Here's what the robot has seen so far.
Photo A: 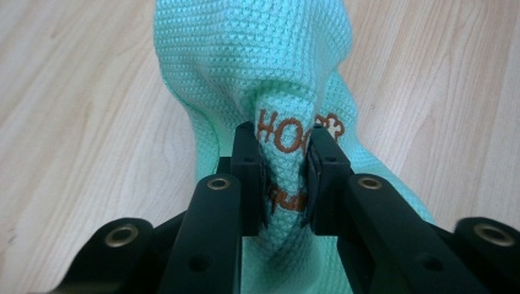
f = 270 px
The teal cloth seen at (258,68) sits 8.5 centimetres from the camera.
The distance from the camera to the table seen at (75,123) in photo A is 19.6 centimetres.
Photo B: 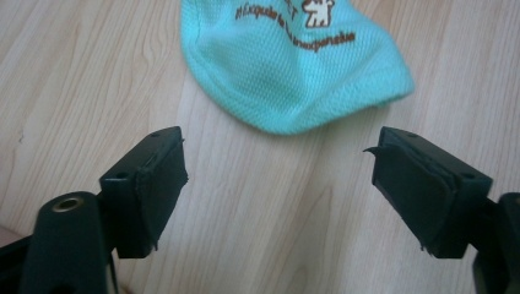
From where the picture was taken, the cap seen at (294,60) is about 16.4 centimetres away.
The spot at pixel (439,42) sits 16.7 centimetres from the camera.
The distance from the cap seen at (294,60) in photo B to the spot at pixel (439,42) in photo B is 9.3 centimetres.
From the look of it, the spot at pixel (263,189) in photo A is 8.7 centimetres from the camera.
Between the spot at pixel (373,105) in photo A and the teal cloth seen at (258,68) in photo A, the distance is 12.6 centimetres.
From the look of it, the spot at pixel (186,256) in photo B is 16.3 centimetres from the camera.
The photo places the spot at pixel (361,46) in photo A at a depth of 19.6 centimetres.
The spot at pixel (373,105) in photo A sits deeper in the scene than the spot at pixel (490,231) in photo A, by 12.2 centimetres.
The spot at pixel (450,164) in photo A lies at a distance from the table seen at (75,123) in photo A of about 26.3 centimetres.
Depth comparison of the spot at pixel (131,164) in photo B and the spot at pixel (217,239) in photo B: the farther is the spot at pixel (217,239) in photo B.
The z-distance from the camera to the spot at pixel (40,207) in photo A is 18.2 centimetres.
